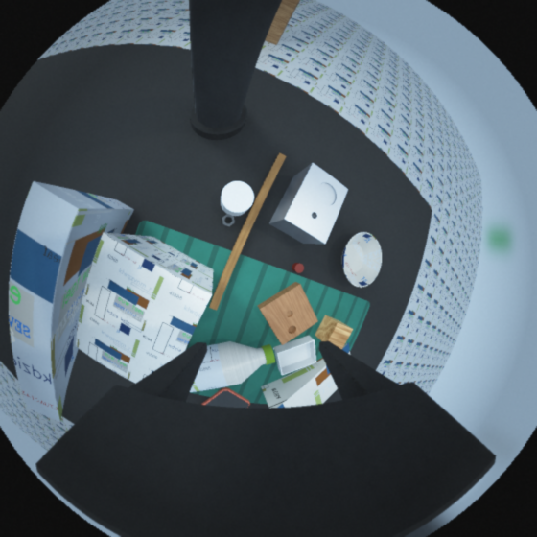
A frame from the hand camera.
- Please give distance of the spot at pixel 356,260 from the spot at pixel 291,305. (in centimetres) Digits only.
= 15.1
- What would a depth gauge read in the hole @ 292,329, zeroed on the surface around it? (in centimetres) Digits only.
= 0.7
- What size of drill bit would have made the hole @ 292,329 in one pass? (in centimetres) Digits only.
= 1.4
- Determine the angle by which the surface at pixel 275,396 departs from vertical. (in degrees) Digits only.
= 0
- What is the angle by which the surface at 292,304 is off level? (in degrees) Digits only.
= 0
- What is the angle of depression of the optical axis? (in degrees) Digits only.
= 73
